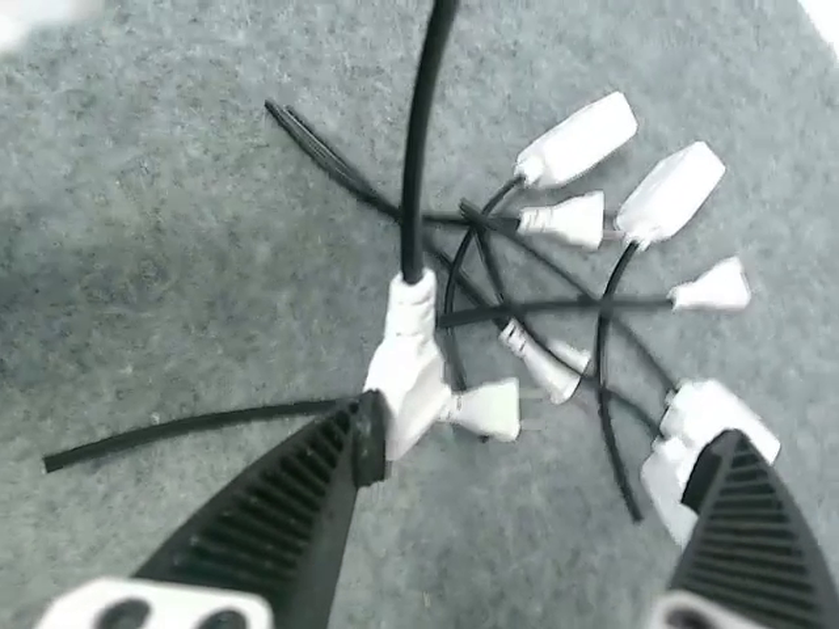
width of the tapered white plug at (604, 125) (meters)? 0.025 m.
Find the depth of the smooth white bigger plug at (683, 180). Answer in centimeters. 27.4 cm.
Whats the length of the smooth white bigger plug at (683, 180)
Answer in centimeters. 5.8 cm.
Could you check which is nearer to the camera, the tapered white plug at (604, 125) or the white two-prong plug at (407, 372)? The white two-prong plug.
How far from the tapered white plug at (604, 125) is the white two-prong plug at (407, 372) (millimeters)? 178 mm.
